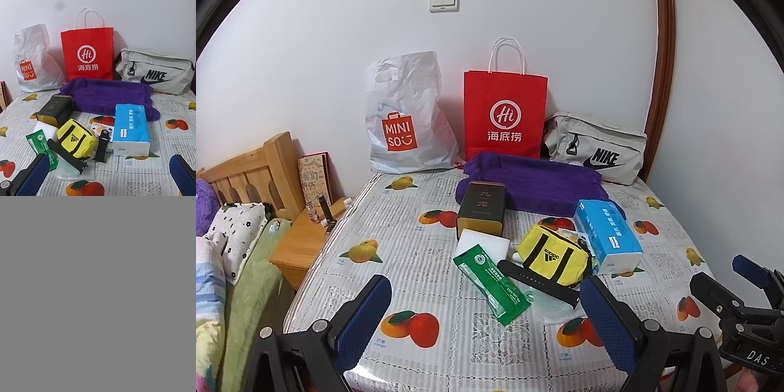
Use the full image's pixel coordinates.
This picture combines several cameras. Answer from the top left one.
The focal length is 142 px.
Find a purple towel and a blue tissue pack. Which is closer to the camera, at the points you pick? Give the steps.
Purple towel: at (107, 94), depth ≈ 58.8 cm
Blue tissue pack: at (131, 129), depth ≈ 33.9 cm
Compare the depths: 33.9 < 58.8
Closer: blue tissue pack
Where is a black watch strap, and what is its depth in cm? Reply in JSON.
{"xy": [67, 155], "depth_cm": 31.3}
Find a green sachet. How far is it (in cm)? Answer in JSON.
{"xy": [41, 146], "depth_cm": 33.9}
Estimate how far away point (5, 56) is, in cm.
69.0
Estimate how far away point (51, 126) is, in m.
0.371
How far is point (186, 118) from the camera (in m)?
0.460
